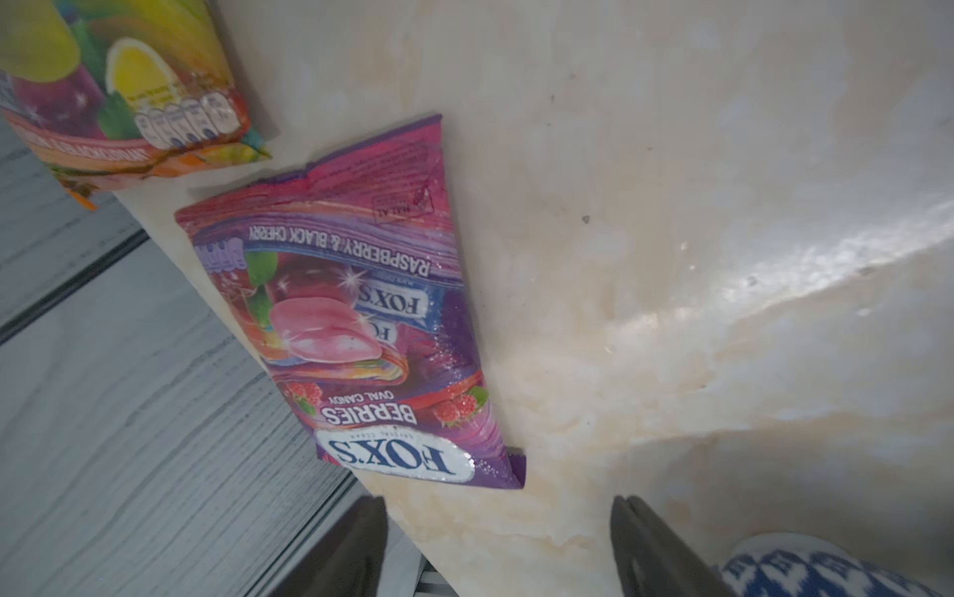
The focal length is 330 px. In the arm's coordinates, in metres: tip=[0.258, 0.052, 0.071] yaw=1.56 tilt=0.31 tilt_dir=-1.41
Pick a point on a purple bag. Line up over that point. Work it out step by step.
Purple bag: at (356, 310)
Spot straight below the gripper: (531, 367)
Gap right in the image ≈ -0.064 m
Gap up in the image ≈ 0.029 m
Image right, in the arm's axes = (cos(yaw), sin(yaw)) = (cos(1.56), sin(1.56)) = (0.011, 1.000)
Image up, in the arm's axes = (-sin(yaw), cos(yaw)) = (-1.000, 0.011)
Move = gap right × image right + gap up × image up = -0.064 × (0.011, 1.000) + 0.029 × (-1.000, 0.011) = (-0.030, -0.064) m
New position = tip + move = (0.258, 0.052) + (-0.030, -0.064) = (0.228, -0.012) m
Distance to move = √((-0.030)² + (-0.064)²) = 0.071 m
Already lined up (within 0.02 m)? 0.071 ≥ 0.02, so no
